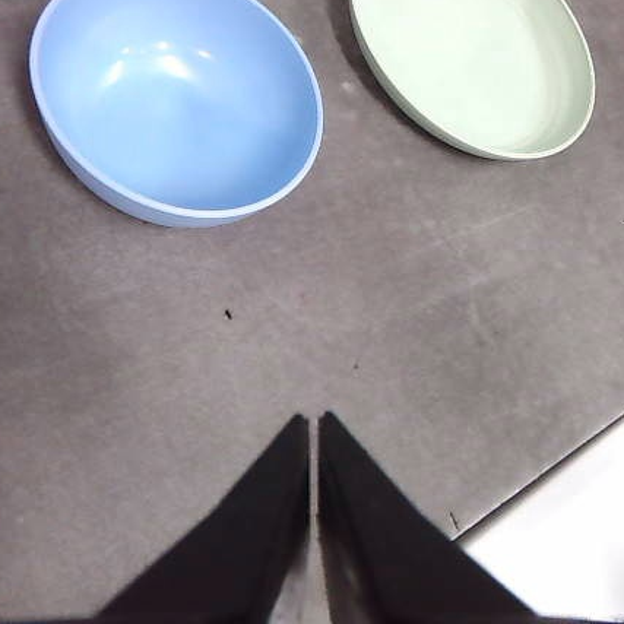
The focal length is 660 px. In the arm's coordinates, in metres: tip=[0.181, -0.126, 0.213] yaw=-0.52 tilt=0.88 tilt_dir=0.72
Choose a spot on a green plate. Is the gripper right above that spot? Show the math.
Green plate: at (471, 40)
Where the gripper would land: (155, 534)
Offset right in the image ≈ 0.189 m
Offset up in the image ≈ 0.338 m
Image right, in the arm's axes = (cos(yaw), sin(yaw)) = (cos(-0.52), sin(-0.52)) = (0.868, -0.497)
Image up, in the arm's axes = (-sin(yaw), cos(yaw)) = (0.497, 0.868)
Move = offset right × image right + offset up × image up = 0.189 × (0.868, -0.497) + 0.338 × (0.497, 0.868) = (0.332, 0.199) m
Goal = tip + move = (0.181, -0.126) + (0.332, 0.199) = (0.513, 0.073) m
Length of the move = √(0.332² + 0.199²) = 0.387 m
Lined up (within 0.02 m)? 0.387 ≥ 0.02, so no
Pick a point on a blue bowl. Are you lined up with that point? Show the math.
Blue bowl: at (179, 94)
Where the gripper would land: (155, 534)
Offset right in the image ≈ -0.013 m (measured in the arm's xy plane; from this camera angle, the point appears right of the landing spot)
Offset up in the image ≈ 0.221 m
Image right, in the arm's axes = (cos(yaw), sin(yaw)) = (cos(-0.52), sin(-0.52)) = (0.868, -0.497)
Image up, in the arm's axes = (-sin(yaw), cos(yaw)) = (0.497, 0.868)
Move = offset right × image right + offset up × image up = -0.013 × (0.868, -0.497) + 0.221 × (0.497, 0.868) = (0.099, 0.198) m
Goal = tip + move = (0.181, -0.126) + (0.099, 0.198) = (0.280, 0.072) m
Length of the move = √(0.099² + 0.198²) = 0.221 m
Lined up (within 0.02 m)? 0.221 ≥ 0.02, so no
